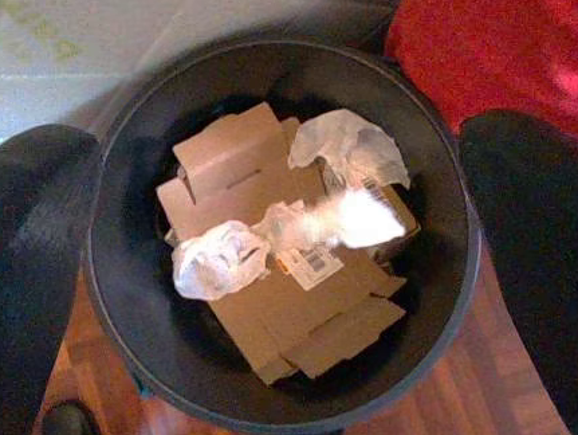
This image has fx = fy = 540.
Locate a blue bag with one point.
I don't see a blue bag.
